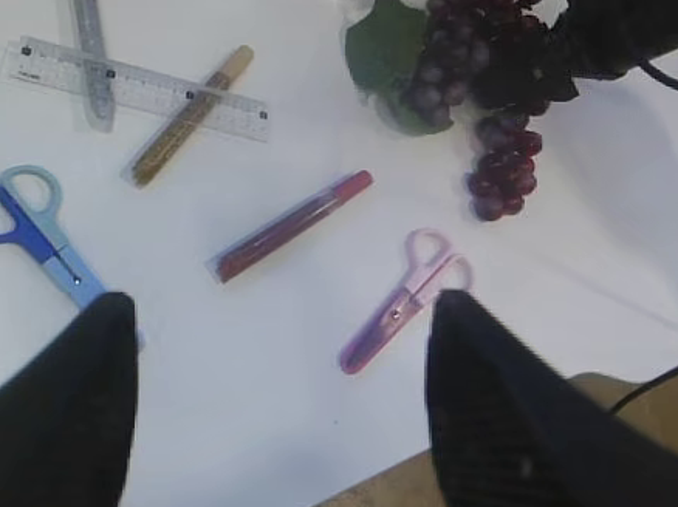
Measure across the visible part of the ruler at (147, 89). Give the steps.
True size ~ 16.7 cm
Opposite edges: (5, 55), (270, 119)
Size in pixels = sqrt((270 - 5)**2 + (119 - 55)**2) = 273 px
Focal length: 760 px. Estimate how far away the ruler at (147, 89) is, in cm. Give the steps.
Distance from the camera = focal length * true size / size in pixels = 760 * 16.7 / 273 = 46.5 cm
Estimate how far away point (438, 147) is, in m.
0.554
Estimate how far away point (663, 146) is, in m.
0.649
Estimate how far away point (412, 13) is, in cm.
56.2
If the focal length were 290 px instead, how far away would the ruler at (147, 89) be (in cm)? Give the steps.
Distance from the camera = focal length * true size / size in pixels = 290 * 16.7 / 273 = 17.7 cm
